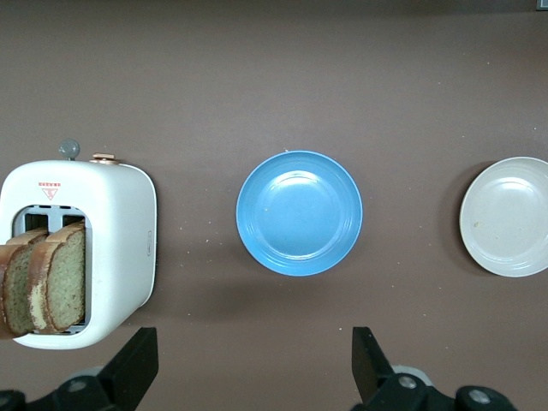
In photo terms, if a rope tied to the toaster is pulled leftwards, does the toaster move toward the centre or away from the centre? away from the centre
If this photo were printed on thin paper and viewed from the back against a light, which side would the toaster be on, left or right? right
